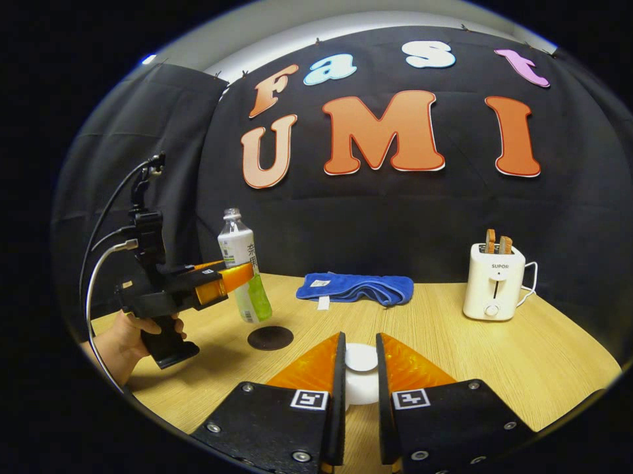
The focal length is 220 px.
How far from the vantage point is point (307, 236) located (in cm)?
76.8

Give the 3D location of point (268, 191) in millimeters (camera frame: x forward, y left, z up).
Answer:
(796, 187, 199)

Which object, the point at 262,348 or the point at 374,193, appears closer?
the point at 262,348

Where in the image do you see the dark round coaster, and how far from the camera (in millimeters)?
[271, 338], 408 millimeters

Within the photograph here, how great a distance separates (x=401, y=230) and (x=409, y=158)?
248 mm

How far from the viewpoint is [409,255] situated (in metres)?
0.629

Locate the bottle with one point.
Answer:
(239, 249)

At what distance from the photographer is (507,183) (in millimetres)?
424

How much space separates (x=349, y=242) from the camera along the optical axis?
2.320 feet

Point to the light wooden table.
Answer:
[527, 368]

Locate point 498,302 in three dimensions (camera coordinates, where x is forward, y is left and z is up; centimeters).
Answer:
(31.7, -38.1, -15.0)

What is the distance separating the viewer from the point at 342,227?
703 mm

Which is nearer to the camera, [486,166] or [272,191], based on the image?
[486,166]

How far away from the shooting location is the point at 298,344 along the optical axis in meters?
0.380

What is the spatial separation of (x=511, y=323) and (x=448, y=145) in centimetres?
55.9

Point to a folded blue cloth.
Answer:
(356,288)

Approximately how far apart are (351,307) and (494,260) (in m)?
0.378

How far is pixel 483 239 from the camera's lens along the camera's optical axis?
0.508m

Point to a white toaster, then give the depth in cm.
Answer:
(494, 289), 32.3 cm

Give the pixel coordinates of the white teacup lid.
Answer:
(360, 359)

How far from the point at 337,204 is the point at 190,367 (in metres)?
0.645

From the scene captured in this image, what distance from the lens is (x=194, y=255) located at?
0.910 metres

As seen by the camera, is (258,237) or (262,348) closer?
(262,348)
